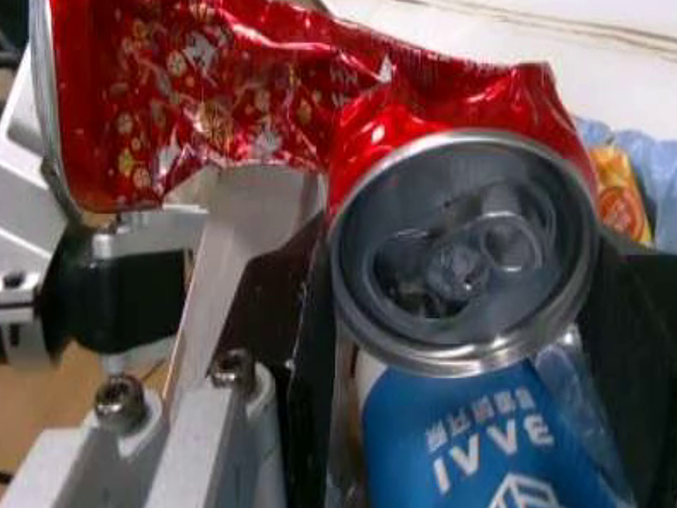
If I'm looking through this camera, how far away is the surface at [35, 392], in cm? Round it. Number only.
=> 178
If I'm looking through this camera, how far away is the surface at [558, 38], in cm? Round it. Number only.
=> 44
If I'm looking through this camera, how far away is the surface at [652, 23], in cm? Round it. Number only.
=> 40
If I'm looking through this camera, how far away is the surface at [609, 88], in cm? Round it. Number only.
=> 38
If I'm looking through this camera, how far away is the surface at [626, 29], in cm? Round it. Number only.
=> 41
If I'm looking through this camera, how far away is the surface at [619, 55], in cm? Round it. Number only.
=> 40
